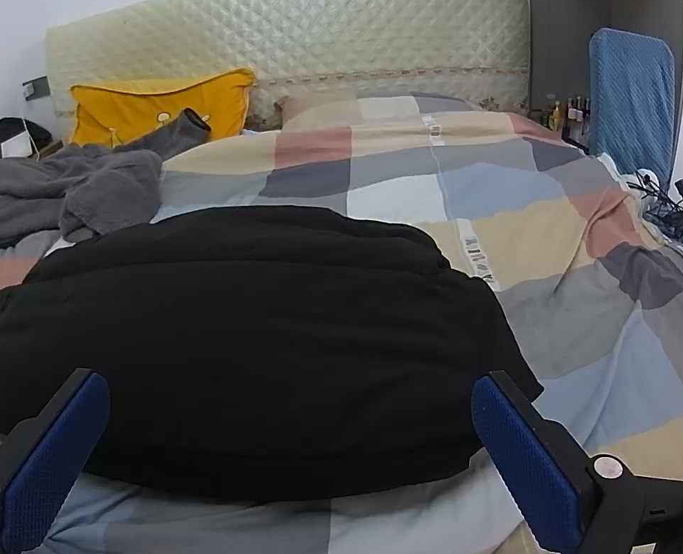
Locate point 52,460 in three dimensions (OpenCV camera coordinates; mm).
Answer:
(-61, 42, 73)

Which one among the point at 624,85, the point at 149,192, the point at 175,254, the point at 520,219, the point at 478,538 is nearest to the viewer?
the point at 478,538

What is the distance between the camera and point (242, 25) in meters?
1.200

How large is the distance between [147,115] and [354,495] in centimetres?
126.1

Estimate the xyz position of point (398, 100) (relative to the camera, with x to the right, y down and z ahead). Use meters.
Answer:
(0.174, -0.503, 1.174)

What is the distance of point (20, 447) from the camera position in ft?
0.223

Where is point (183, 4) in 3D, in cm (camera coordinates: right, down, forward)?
(-49.3, -89.0, 114.5)

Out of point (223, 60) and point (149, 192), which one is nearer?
point (149, 192)

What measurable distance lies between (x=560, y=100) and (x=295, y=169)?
1.112m

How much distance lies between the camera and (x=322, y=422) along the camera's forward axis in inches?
10.85

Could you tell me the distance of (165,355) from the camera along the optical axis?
291 mm

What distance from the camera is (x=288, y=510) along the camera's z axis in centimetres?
31.0

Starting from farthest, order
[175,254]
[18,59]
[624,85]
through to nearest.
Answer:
[18,59], [624,85], [175,254]

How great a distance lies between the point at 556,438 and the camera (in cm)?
8.3

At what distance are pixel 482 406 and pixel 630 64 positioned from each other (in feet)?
4.241

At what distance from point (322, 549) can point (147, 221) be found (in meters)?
0.688

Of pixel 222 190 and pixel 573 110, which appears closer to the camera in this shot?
pixel 222 190

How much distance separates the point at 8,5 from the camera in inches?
42.79

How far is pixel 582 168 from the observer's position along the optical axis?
85.5 centimetres

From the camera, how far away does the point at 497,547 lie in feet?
0.864

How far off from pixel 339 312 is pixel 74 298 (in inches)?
8.92

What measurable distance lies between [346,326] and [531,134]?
0.952 meters

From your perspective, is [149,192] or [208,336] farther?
[149,192]
